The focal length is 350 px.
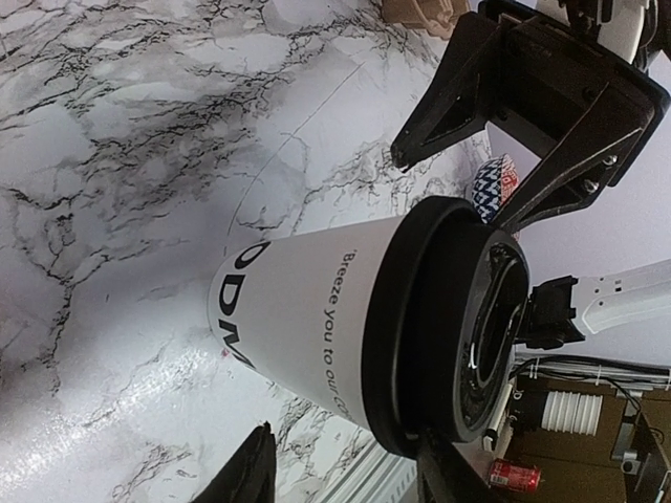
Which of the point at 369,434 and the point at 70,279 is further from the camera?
the point at 369,434

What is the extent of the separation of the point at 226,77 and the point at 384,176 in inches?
5.93

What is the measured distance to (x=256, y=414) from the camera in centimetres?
18.2

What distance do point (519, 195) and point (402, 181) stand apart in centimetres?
19.1

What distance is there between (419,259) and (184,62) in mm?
149

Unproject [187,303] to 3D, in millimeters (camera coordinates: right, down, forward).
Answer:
(-72, 21, 153)

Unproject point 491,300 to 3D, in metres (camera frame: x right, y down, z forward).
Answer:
(0.043, 0.012, 0.097)

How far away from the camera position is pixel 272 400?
19.1cm

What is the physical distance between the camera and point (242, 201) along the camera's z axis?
0.579 feet

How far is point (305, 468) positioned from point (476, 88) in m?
0.248

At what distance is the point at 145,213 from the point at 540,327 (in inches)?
17.52

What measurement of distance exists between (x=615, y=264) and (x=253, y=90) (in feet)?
2.171

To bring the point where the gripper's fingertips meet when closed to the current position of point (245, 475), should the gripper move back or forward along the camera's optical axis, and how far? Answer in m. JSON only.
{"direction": "back", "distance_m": 0.026}

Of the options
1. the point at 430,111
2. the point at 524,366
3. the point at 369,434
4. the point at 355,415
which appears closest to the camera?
the point at 355,415

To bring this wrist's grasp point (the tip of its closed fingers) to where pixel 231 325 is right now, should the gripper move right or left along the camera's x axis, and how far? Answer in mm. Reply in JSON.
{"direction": "left", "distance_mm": 46}

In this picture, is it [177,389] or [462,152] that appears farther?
[462,152]

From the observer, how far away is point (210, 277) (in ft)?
0.534

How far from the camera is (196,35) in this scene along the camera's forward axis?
147 millimetres

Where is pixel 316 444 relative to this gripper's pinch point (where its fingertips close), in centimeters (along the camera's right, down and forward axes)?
(-1.9, 7.4, 12.6)

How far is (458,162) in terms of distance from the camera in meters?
0.407

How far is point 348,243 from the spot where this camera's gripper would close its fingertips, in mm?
59

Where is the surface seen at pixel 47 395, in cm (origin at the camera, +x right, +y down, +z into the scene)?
(-11.7, 5.4, 10.0)

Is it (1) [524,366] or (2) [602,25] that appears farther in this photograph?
(1) [524,366]

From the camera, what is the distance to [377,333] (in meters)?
0.084

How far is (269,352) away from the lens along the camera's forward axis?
11.7cm

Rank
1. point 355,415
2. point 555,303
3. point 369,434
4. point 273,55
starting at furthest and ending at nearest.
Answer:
point 555,303, point 369,434, point 273,55, point 355,415

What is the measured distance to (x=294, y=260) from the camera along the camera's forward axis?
0.119 meters
